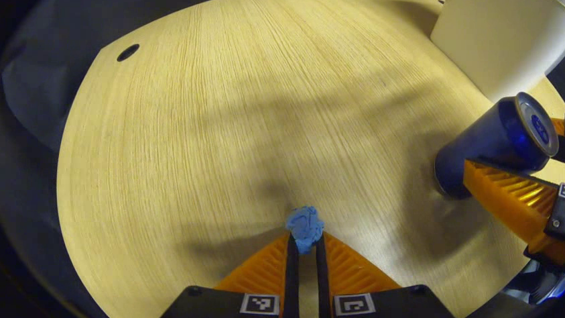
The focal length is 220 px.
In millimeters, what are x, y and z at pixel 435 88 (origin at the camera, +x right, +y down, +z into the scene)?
(196, -102, 209)

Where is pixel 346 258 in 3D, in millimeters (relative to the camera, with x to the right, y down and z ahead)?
(31, 58, 95)

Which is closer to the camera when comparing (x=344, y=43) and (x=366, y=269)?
(x=366, y=269)

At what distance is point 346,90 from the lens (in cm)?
21.0

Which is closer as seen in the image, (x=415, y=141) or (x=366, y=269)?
(x=366, y=269)

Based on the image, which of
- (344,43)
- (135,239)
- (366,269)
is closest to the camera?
(366,269)

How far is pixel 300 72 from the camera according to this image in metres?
0.221

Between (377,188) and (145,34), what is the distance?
1.550 ft

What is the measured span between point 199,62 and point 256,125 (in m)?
0.137

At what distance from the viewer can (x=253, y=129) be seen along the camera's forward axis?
0.201 meters

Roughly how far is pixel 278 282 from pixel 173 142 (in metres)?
0.183

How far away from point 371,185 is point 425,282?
133 mm

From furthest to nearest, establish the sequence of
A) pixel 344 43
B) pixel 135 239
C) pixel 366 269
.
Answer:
pixel 344 43 → pixel 135 239 → pixel 366 269

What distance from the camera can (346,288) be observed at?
71mm

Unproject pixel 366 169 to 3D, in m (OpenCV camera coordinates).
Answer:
(0.075, 0.011, 0.183)

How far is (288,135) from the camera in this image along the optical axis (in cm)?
19.7

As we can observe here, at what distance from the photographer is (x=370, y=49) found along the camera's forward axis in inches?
9.15

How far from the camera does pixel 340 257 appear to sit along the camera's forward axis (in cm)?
9.7

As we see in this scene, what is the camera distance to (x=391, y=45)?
0.235 meters

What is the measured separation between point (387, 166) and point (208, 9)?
1.366 ft

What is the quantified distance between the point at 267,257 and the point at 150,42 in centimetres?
39.6

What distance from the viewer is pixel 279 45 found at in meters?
0.238
